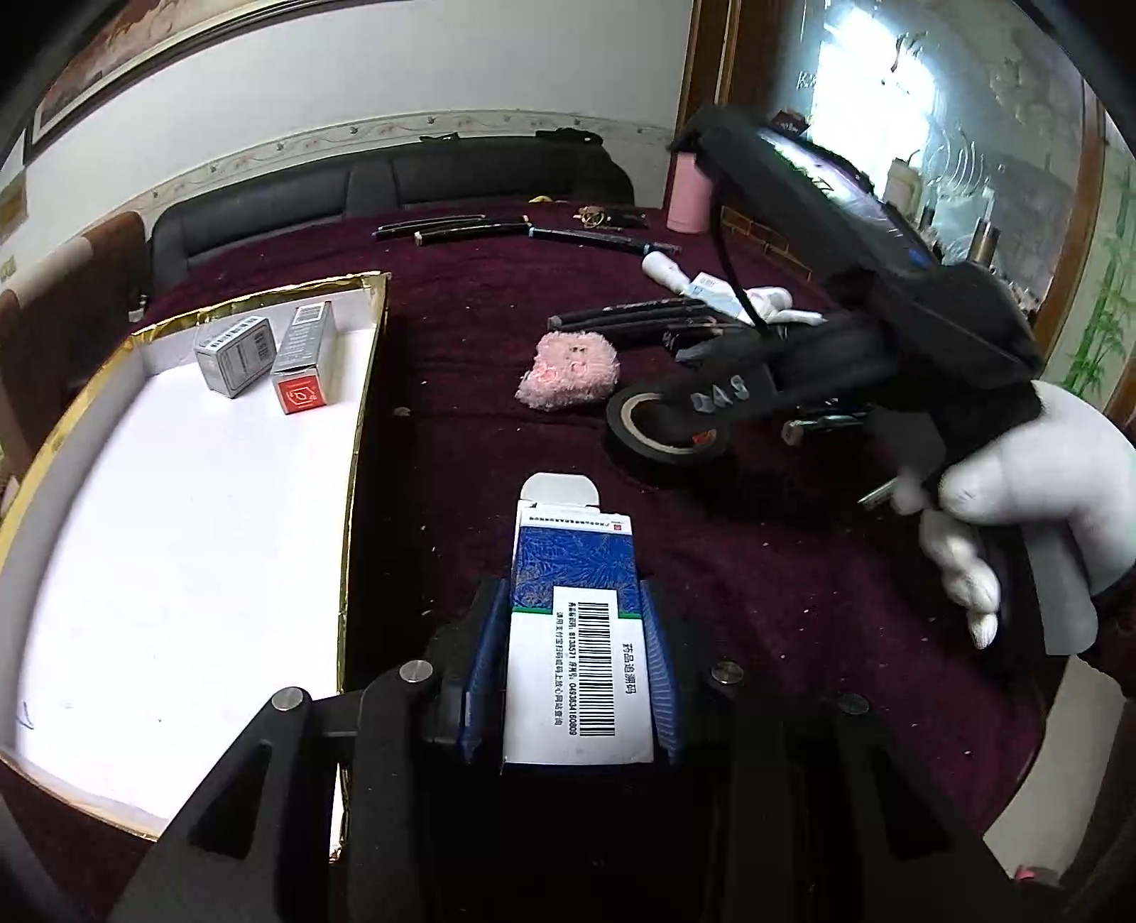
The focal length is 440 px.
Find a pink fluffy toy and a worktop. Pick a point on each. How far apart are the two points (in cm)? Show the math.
Pink fluffy toy: pixel (569, 370), depth ≈ 20.3 cm
Worktop: pixel (498, 320), depth ≈ 29.1 cm
Offset across the image ≈ 7.8 cm
Depth offset = 29.1 - 20.3 = 8.8 cm
Straight-line distance = √(offset across the image² + depth offset²) = √(7.8² + 8.8²) = 11.8 cm
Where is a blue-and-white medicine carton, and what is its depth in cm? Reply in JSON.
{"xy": [579, 640], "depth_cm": 9.7}
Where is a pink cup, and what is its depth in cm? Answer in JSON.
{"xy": [689, 192], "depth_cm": 52.7}
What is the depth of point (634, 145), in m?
1.431
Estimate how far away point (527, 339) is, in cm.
27.4
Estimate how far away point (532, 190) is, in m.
1.286
